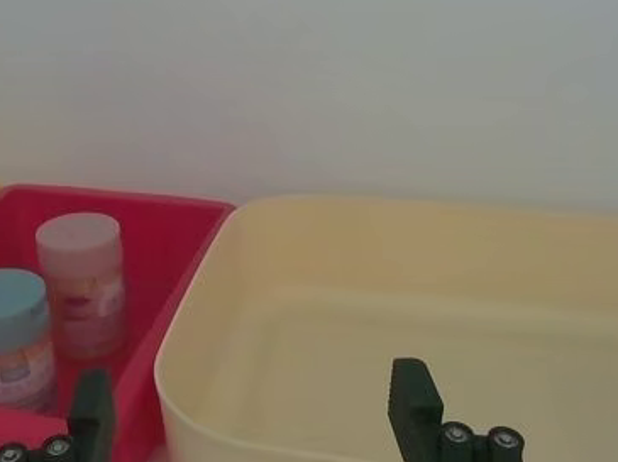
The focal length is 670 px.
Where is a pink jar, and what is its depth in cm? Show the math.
Position in the image: (78, 246)
Endpoints: (75, 213), (94, 357)
Size in pixels = sqrt((94 - 75)**2 + (357 - 213)**2) = 145 px
Actual size ~ 8.7 cm
Distance from the camera = focal length * actual size / size in pixels = 670 * 8.7 / 145 = 40.2 cm
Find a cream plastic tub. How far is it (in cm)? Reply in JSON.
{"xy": [601, 335], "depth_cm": 42.8}
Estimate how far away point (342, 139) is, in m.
0.49
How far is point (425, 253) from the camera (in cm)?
44.7
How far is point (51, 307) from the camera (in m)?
0.39
